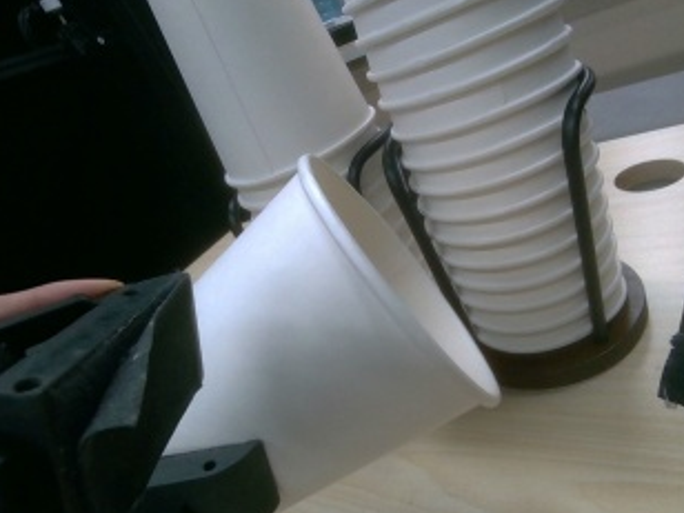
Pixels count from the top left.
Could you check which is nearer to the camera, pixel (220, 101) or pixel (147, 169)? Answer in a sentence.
It's pixel (220, 101).

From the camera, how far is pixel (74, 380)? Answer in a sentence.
Pixel (74, 380) sits about 6.3 cm away.

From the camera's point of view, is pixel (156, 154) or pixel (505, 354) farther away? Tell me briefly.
Looks like pixel (156, 154).

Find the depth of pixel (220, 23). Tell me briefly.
Looks like 20.8 cm.

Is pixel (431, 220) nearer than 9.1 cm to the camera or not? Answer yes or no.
No.

